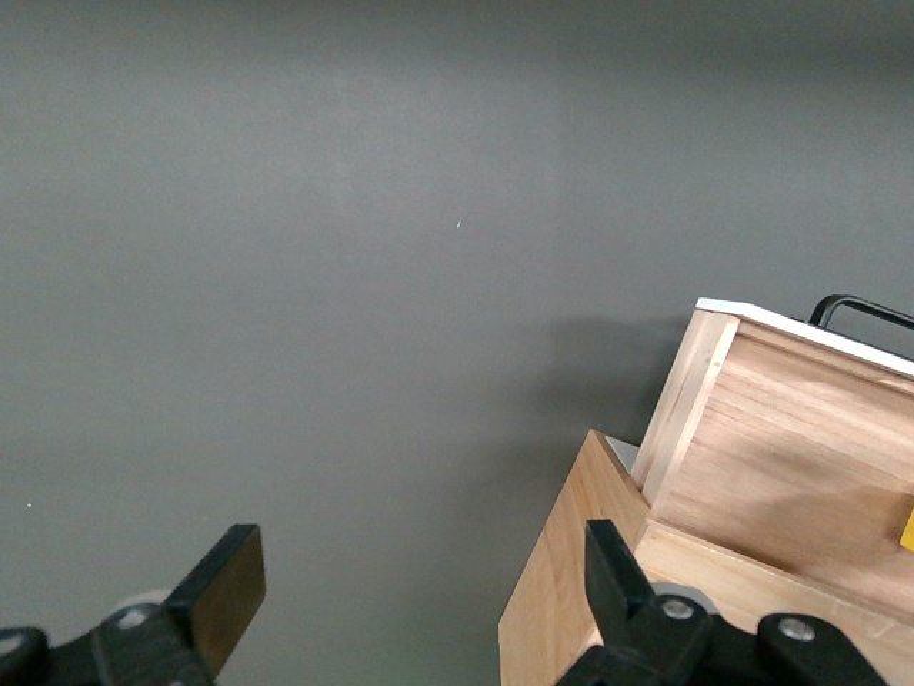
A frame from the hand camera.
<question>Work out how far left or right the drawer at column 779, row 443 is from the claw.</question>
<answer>right 28.0cm</answer>
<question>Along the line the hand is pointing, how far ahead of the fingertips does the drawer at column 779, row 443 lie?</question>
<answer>30.1cm</answer>
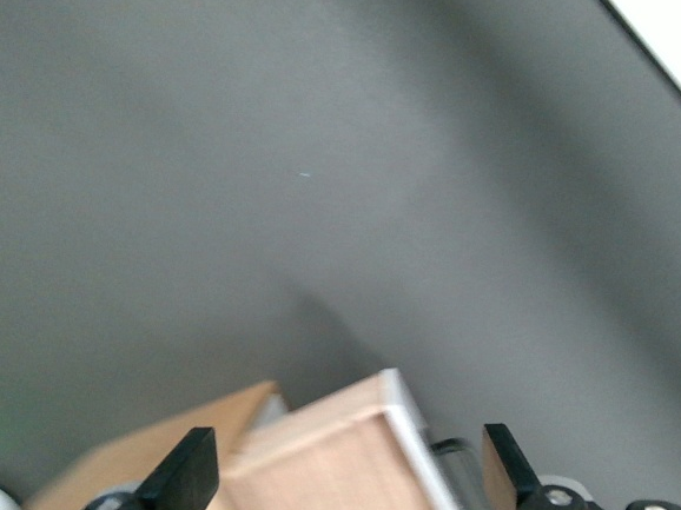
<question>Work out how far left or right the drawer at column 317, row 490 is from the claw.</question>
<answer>left 5.6cm</answer>
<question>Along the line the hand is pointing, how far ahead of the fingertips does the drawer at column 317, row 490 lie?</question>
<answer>29.6cm</answer>
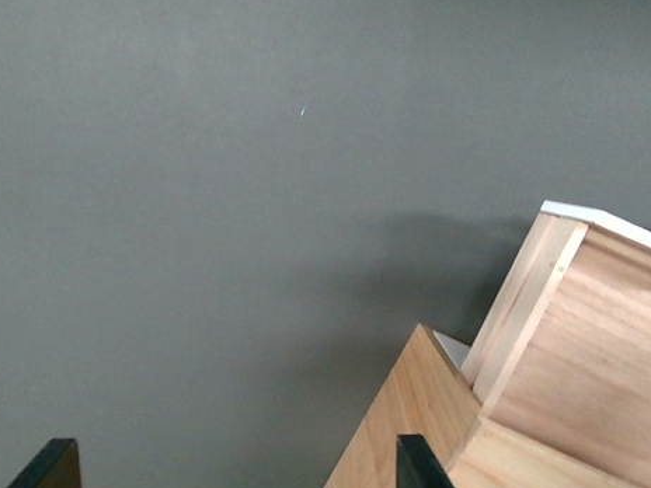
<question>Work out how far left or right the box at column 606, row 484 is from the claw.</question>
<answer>right 24.7cm</answer>
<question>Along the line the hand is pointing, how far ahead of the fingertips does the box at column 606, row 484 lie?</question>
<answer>21.2cm</answer>
